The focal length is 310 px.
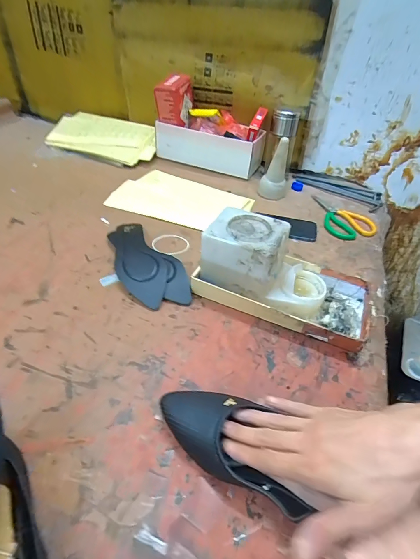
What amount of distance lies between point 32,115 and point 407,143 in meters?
1.205

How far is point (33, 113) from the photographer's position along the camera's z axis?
113.4 centimetres

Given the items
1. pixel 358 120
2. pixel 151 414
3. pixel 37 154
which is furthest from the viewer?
pixel 37 154

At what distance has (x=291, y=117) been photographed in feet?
2.483

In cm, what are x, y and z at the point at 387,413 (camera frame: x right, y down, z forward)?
(16.1, 12.2, 27.8)

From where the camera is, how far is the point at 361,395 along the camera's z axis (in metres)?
0.405

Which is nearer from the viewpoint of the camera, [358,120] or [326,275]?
[326,275]

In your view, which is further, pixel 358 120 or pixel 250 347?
pixel 358 120

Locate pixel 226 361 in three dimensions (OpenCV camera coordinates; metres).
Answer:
(0.023, 0.116, 0.439)

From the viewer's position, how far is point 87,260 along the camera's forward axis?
58.8cm

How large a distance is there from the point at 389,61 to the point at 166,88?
0.513m

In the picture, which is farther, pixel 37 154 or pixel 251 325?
pixel 37 154

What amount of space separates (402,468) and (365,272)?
421 millimetres

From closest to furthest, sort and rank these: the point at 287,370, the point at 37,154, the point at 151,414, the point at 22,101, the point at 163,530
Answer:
1. the point at 163,530
2. the point at 151,414
3. the point at 287,370
4. the point at 37,154
5. the point at 22,101

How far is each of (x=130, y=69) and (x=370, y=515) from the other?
1.069 meters

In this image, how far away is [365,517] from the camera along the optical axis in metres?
0.238

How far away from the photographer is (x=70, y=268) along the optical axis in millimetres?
570

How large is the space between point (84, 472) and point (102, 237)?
1.420 ft

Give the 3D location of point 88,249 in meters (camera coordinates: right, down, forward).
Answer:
(-0.235, -0.057, 0.613)

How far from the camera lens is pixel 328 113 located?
793mm

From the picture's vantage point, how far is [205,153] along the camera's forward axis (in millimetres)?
843

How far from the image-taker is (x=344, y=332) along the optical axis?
0.472 meters

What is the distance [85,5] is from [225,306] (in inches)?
34.64
